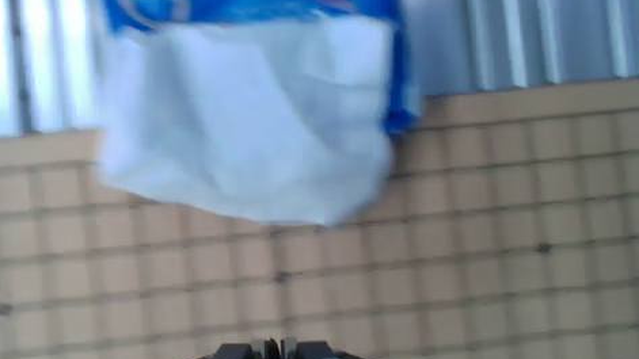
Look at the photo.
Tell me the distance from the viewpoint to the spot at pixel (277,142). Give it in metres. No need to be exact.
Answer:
~0.28 metres.
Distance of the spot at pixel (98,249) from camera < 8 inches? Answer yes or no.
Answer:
No.
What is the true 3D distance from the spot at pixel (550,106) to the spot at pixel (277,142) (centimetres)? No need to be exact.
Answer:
~16 centimetres.
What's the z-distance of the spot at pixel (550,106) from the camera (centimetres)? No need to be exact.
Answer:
~34 centimetres.
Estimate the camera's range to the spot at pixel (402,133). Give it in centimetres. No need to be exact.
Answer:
~33 centimetres.
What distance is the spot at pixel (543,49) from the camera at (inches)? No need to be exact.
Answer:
~13 inches.
